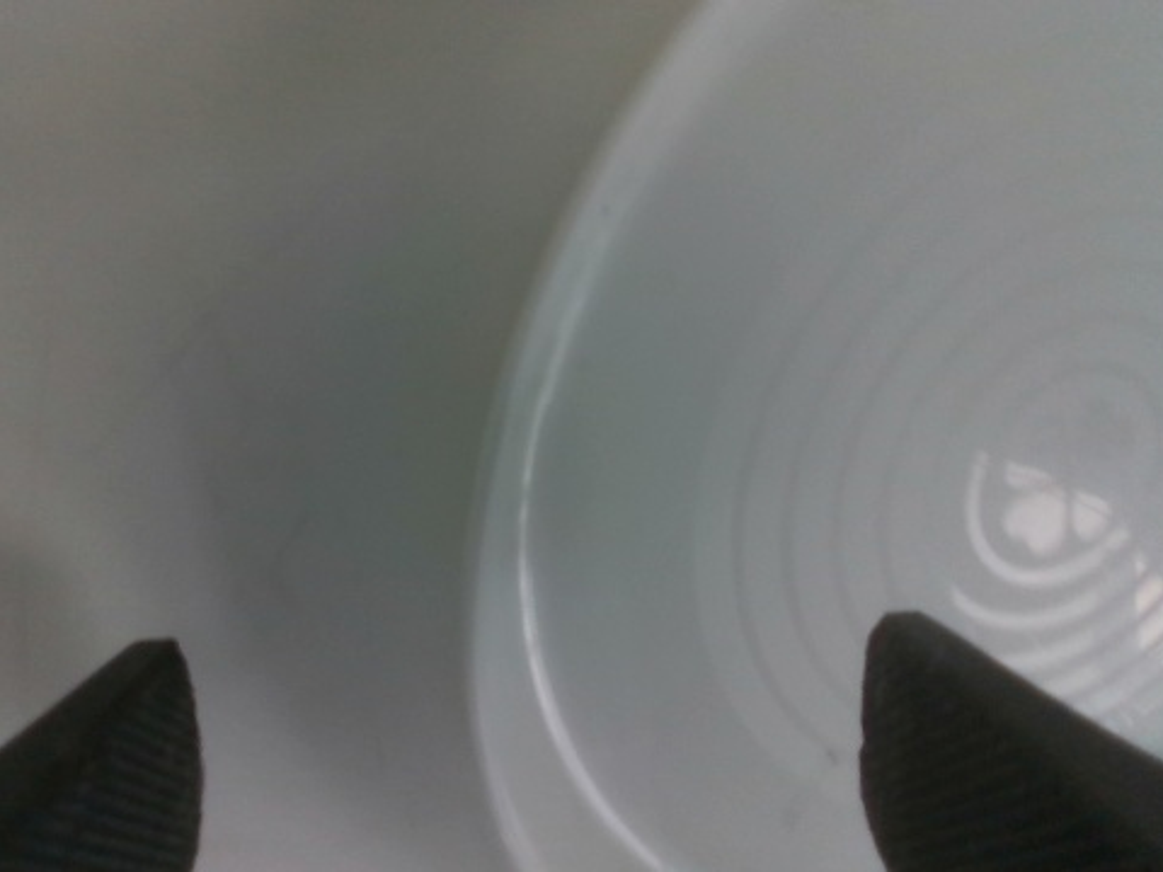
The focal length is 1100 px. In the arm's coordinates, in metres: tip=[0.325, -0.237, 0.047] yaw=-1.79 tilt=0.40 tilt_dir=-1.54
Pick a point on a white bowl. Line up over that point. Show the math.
White bowl: at (887, 364)
Spot straight below the gripper: (472, 649)
Offset right in the picture ≈ 0.059 m
Offset up in the picture ≈ 0.031 m
Picture right, in the arm's axes = (cos(yaw), sin(yaw)) = (cos(-1.79), sin(-1.79)) = (-0.217, -0.976)
Picture up, in the arm's axes = (-sin(yaw), cos(yaw)) = (0.976, -0.217)
Move = offset right × picture right + offset up × picture up = 0.059 × (-0.217, -0.976) + 0.031 × (0.976, -0.217) = (0.017, -0.064) m
Goal = tip + move = (0.325, -0.237) + (0.017, -0.064) = (0.342, -0.301) m
Distance to move = √(0.017² + (-0.064)²) = 0.066 m
Lined up before the move (within 0.02 m)? 0.066 ≥ 0.02, so no
